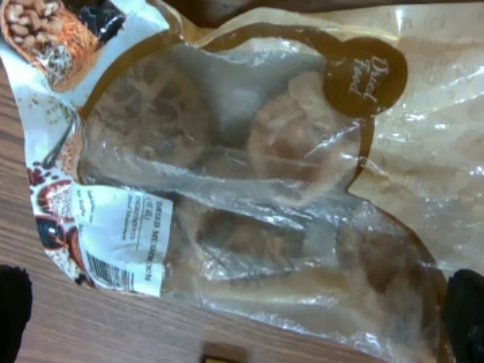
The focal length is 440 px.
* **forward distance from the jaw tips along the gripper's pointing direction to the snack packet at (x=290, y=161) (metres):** 0.05
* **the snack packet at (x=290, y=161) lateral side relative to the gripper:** right
